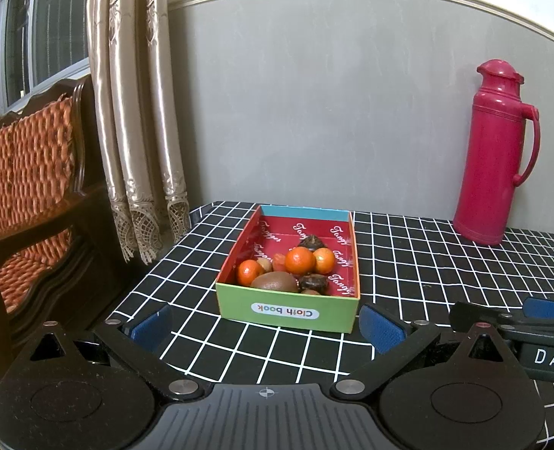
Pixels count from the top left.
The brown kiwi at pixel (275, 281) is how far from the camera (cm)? 35.2 centimetres, roughly.
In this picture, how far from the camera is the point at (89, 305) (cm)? About 66.1 centimetres from the camera.
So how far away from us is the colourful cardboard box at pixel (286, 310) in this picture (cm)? Roughly 31.8 centimetres.
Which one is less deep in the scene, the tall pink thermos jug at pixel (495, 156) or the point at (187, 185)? That would be the tall pink thermos jug at pixel (495, 156).
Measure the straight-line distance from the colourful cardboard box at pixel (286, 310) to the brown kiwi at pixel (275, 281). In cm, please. roughly 4.6 centimetres
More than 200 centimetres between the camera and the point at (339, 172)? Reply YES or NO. NO
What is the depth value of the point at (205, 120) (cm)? The depth is 68.4 centimetres.
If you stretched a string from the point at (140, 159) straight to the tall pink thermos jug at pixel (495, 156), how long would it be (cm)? It's about 78.1 centimetres.
